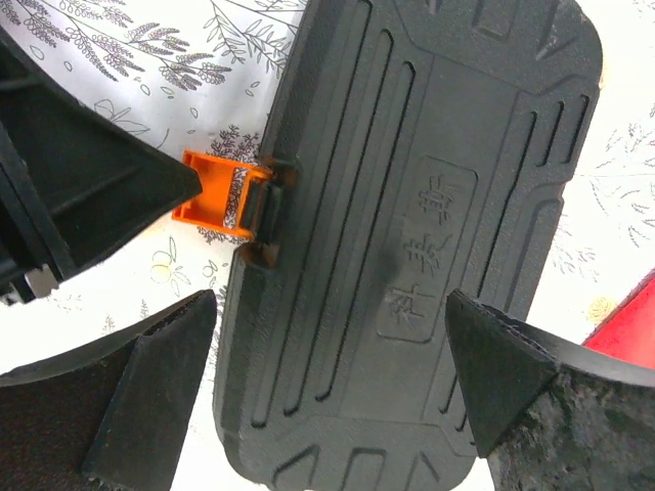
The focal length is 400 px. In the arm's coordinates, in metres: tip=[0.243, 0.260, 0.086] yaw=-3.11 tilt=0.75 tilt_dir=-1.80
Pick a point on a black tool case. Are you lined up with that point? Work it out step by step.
Black tool case: pixel (431, 120)
Where the gripper would land if lowered vertically: (322, 291)
Offset right in the image: about 0.046 m
Offset up in the image: about 0.069 m
Image right, in the arm's axes = (cos(yaw), sin(yaw)) = (cos(-3.11), sin(-3.11)) = (-1.000, -0.032)
Image up, in the arm's axes = (-sin(yaw), cos(yaw)) = (0.032, -1.000)
Move = offset right * image right + offset up * image up = 0.046 * (-1.000, -0.032) + 0.069 * (0.032, -1.000) = (-0.044, -0.070) m
Target = tip + move = (0.243, 0.260) + (-0.044, -0.070) = (0.199, 0.190) m
Length of the move = sqrt((-0.044)^2 + (-0.070)^2) = 0.083 m
Lined up (within 0.02 m)? 0.083 >= 0.02, so no
